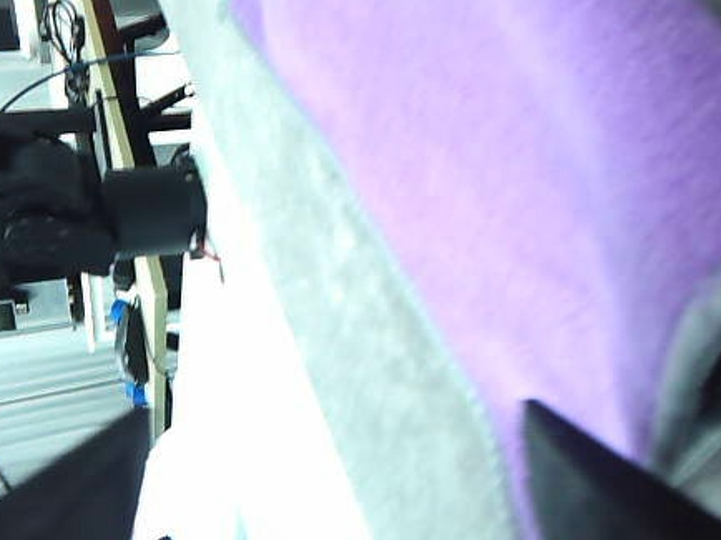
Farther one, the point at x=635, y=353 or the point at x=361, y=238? The point at x=361, y=238
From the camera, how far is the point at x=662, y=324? 12.1 cm
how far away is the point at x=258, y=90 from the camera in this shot 33.6 cm
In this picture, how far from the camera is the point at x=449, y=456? 21.5 cm
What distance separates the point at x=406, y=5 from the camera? 17.8 cm
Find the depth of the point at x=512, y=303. 16.1 cm
